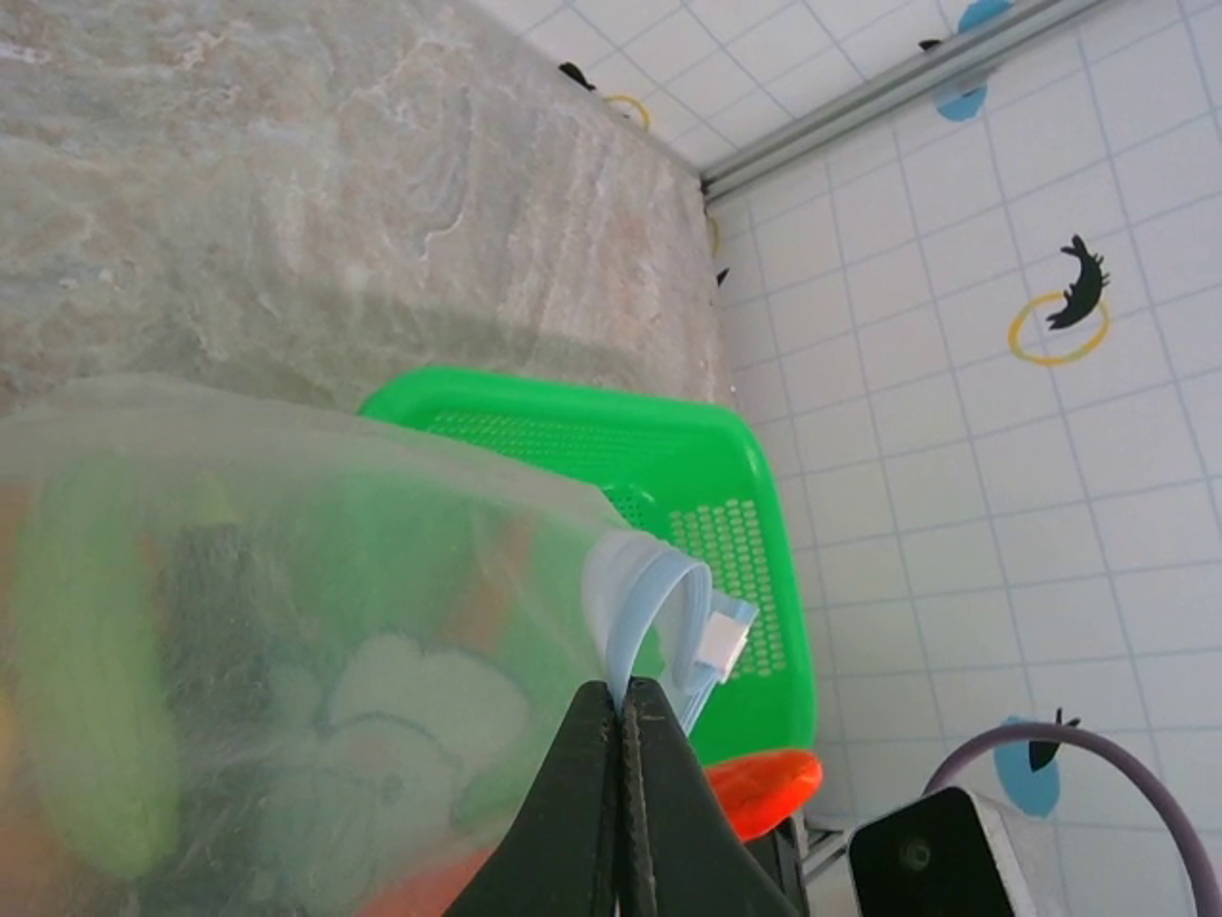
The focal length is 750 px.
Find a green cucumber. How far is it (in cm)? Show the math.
Location: (90, 698)
Edges: (59, 475), (120, 877)
Apparent size = sqrt((120 - 59)**2 + (877 - 475)**2) = 407 px
True size ~ 13.9 cm
Depth = focal length * true size / apparent size = 750 * 13.9 / 407 = 25.6 cm
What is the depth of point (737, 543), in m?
0.581
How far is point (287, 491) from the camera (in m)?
0.274
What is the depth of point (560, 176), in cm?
62.9
